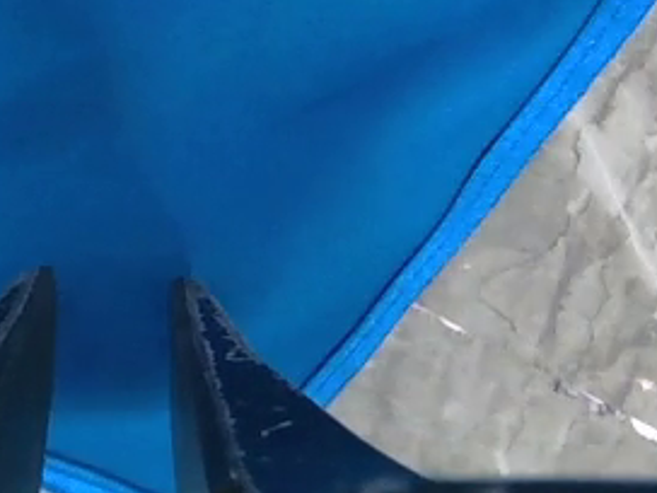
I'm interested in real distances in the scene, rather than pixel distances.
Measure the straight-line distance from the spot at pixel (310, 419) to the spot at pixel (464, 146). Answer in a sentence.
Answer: The direct distance between the spot at pixel (310, 419) and the spot at pixel (464, 146) works out to 3.3 inches.
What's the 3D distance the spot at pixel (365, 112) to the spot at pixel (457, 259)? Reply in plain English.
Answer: Straight-line distance, the spot at pixel (365, 112) to the spot at pixel (457, 259): 1.4 inches.
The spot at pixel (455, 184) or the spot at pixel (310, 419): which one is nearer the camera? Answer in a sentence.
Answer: Checking the spot at pixel (455, 184) against the spot at pixel (310, 419), the one with less depth is the spot at pixel (310, 419).
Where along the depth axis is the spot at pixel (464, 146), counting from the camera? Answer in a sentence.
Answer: In camera coordinates, the spot at pixel (464, 146) has a depth of 6.5 inches.
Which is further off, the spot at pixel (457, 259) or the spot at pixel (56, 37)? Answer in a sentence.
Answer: Between the spot at pixel (457, 259) and the spot at pixel (56, 37), the more distant from the lens is the spot at pixel (457, 259).
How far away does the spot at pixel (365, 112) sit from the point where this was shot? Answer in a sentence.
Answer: The estimated depth of the spot at pixel (365, 112) from the camera is 6.1 inches.
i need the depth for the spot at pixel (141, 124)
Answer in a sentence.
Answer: The spot at pixel (141, 124) has a depth from the camera of 5.8 inches.
